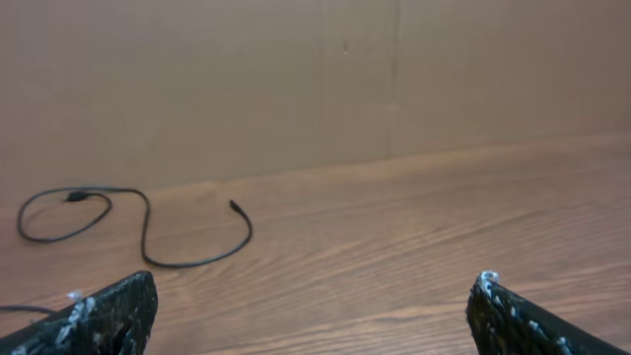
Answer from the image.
From the camera, how far is the surface at (x=407, y=336), in cm? Digits only.
Answer:
31.2
Between the surface at (x=374, y=174) and the surface at (x=407, y=336), what's the distance, in cm? Digits only.
Answer:
35.2
As seen in the photo, which lies farther from the camera: the surface at (x=337, y=206) or the surface at (x=613, y=34)?
Answer:
surface at (x=613, y=34)
Depth of the surface at (x=374, y=174) from the viewer, in cm? Digits only.
Answer:
62.3
How far is the surface at (x=286, y=260) from where the picture was taken, in cm? Digits only.
Answer:
41.5
Which is nearer to the camera, would you say: the surface at (x=537, y=329) or the surface at (x=441, y=276)?
Answer:
surface at (x=537, y=329)
